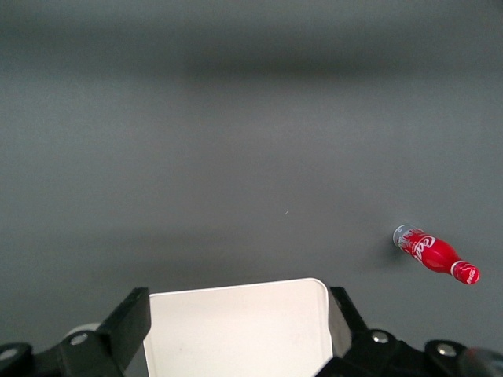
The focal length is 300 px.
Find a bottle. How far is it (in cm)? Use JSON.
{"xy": [437, 255], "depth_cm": 46.4}
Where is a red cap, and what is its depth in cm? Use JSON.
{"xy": [464, 270], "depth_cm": 41.8}
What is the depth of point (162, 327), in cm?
61.0
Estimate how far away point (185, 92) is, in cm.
55.6
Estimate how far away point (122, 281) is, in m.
0.598
